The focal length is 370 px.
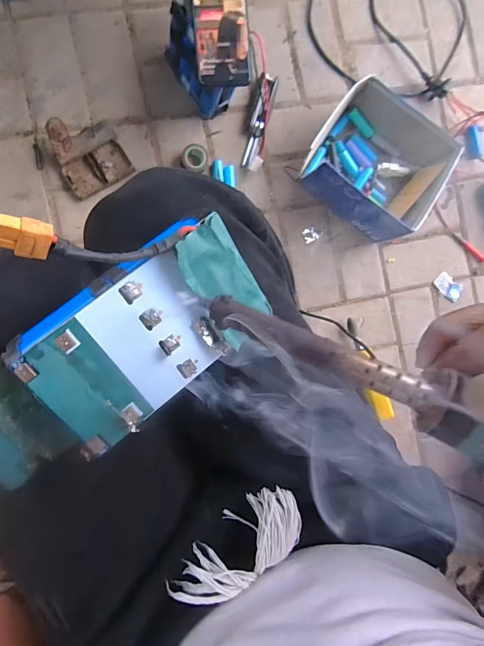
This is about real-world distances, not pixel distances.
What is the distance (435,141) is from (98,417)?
2.478ft

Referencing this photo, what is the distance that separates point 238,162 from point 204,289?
0.574m

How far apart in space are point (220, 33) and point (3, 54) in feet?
1.233

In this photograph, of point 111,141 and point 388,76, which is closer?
point 111,141

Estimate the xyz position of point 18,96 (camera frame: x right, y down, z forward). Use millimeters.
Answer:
(-386, -386, 588)

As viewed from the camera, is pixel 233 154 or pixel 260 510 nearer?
pixel 260 510

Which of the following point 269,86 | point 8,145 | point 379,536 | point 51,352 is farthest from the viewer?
point 269,86

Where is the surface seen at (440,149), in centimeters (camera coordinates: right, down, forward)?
(33.9, -30.5, 70.8)

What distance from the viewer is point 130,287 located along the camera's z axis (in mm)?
183

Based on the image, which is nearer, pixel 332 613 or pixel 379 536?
pixel 332 613

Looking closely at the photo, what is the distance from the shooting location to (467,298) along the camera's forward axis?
84.2 cm

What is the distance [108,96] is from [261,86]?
279 millimetres

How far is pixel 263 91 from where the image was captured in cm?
69.1

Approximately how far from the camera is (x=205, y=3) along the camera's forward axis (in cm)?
53.0

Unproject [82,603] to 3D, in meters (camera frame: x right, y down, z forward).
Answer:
(-0.114, 0.197, 0.243)

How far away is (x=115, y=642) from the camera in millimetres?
247

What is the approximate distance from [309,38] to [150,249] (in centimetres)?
77.8

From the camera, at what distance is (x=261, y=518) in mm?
278

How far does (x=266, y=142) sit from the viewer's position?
2.346 ft

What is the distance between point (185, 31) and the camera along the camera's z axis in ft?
1.821

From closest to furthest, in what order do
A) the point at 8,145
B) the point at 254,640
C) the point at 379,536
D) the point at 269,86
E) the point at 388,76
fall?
the point at 254,640 < the point at 379,536 < the point at 8,145 < the point at 269,86 < the point at 388,76

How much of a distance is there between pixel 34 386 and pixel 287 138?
716mm

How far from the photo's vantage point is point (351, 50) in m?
0.764
